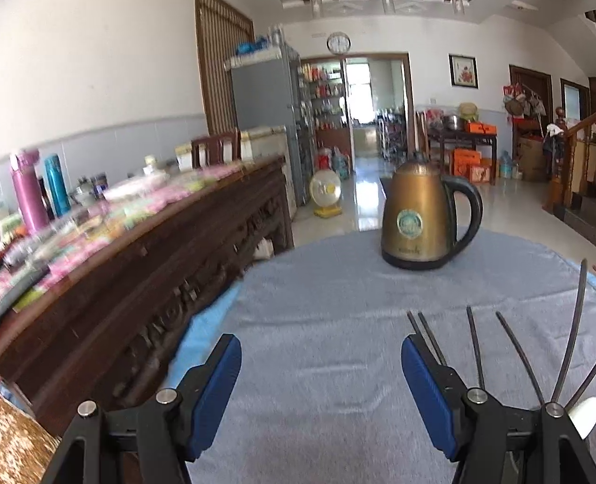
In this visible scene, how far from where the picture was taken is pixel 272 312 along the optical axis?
0.493m

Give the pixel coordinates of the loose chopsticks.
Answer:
[474,345]

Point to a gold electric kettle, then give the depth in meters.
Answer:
[422, 219], 0.514 meters

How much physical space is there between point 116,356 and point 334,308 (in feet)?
1.150

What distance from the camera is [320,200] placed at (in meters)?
2.720

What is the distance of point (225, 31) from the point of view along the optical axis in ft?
8.261

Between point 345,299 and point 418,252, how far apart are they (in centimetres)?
17.7

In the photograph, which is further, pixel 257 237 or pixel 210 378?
pixel 257 237

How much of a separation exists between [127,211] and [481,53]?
5.239 m

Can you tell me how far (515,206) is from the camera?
2.538 m

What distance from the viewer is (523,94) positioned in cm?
322.7

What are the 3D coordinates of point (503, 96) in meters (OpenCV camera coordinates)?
(3.321, -2.540, 3.433)

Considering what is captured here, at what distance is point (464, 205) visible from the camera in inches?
106.05

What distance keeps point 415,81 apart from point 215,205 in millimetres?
4535

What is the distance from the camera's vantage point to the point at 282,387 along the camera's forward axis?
33.8cm

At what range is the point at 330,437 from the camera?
0.858ft

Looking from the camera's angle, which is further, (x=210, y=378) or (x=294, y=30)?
(x=294, y=30)

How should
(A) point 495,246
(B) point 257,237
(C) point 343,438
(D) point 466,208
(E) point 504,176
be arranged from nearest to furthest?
(C) point 343,438, (A) point 495,246, (B) point 257,237, (D) point 466,208, (E) point 504,176

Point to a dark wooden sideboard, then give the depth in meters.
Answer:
(131,262), 0.332 meters

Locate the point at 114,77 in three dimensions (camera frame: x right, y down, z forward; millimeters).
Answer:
(-1097, -989, 1240)
